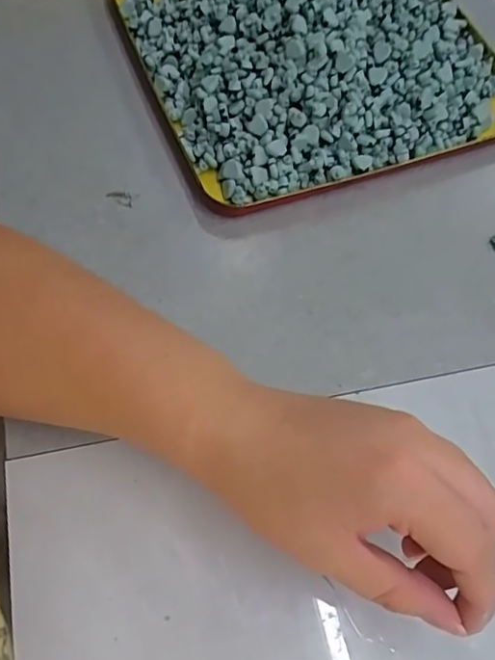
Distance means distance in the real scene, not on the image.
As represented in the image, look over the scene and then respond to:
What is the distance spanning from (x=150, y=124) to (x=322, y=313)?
171mm

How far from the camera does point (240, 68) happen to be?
348mm

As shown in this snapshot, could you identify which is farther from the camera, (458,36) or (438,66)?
(458,36)

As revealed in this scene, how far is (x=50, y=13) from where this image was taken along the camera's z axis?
1.372ft

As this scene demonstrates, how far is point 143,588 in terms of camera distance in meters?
0.247

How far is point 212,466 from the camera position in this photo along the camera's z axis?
0.207 m

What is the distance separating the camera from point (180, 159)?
1.172 ft

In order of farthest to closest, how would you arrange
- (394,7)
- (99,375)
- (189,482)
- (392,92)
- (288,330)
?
(394,7)
(392,92)
(288,330)
(189,482)
(99,375)

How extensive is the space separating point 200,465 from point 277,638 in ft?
0.319

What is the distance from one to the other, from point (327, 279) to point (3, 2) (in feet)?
1.069

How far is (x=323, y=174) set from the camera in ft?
1.108

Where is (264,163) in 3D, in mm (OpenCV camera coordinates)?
(10, -100, 333)

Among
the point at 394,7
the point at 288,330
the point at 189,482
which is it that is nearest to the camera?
the point at 189,482

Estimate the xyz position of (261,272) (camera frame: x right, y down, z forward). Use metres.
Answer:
(0.008, -0.033, 0.321)

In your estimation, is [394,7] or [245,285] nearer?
[245,285]

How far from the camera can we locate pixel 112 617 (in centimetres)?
24.0

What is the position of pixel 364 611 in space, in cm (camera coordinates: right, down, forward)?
(5.4, 12.9, 24.7)

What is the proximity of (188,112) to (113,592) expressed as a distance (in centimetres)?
28.0

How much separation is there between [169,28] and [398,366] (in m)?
0.273

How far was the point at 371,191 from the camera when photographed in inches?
14.08

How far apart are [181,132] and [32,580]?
268 mm

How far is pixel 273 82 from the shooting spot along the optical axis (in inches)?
13.32

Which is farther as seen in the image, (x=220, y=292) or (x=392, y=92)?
(x=392, y=92)
